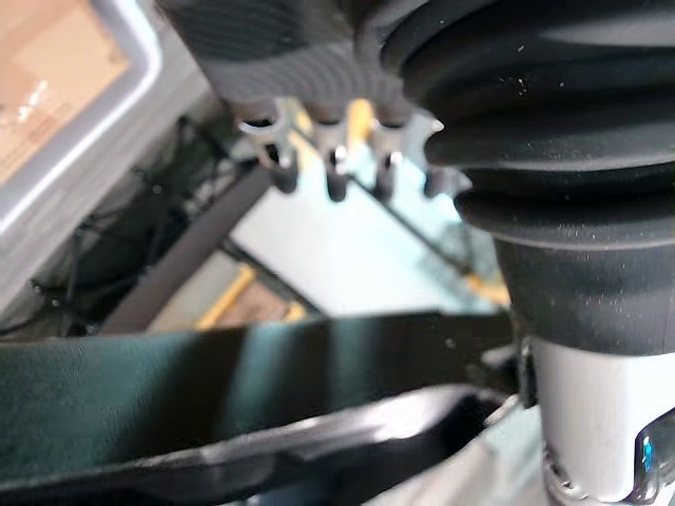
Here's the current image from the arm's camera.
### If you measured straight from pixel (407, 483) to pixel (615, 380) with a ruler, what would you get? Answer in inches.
Pixel (615, 380) lies at a distance from pixel (407, 483) of about 4.4 inches.

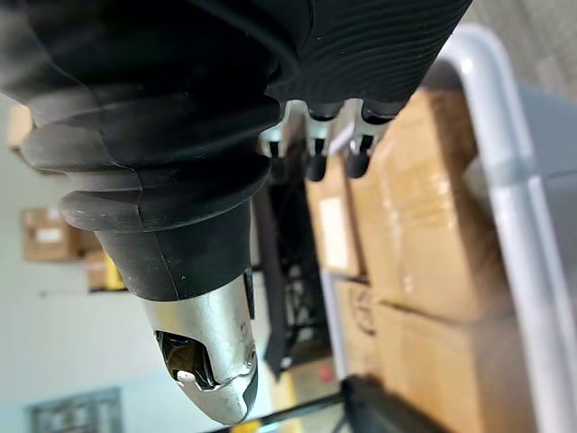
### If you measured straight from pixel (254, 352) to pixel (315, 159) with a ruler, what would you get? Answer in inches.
Pixel (315, 159) lies at a distance from pixel (254, 352) of about 5.0 inches.

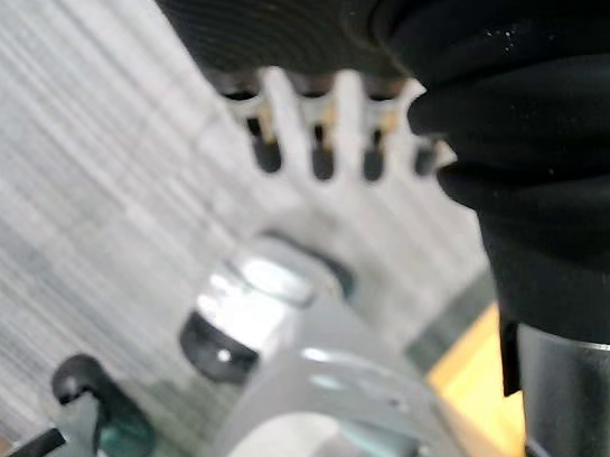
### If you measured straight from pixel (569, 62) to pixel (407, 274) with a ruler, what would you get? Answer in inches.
Pixel (407, 274) lies at a distance from pixel (569, 62) of about 22.5 inches.

